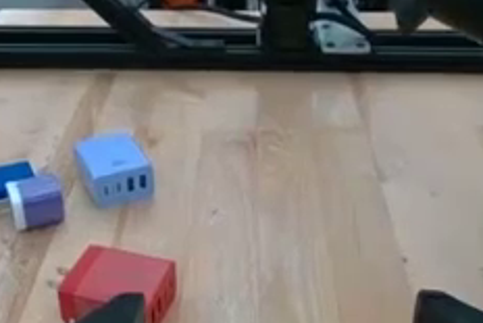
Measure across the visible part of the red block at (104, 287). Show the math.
Physical span ≈ 6.3 cm
Endpoints: (64, 281), (173, 299)
Span in the image = √((173 − 64)² + (299 − 281)²) = 110 px
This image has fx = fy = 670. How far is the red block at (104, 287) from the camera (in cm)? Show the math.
Depth = focal length × physical span / span in the image = 670 × 6.3 / 110 = 38.4 cm
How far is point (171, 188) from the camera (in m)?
0.51
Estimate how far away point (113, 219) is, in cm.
47.7
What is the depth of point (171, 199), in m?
0.50
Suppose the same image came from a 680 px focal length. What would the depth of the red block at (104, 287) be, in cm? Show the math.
Depth = focal length × physical span / span in the image = 680 × 6.3 / 110 = 38.9 cm
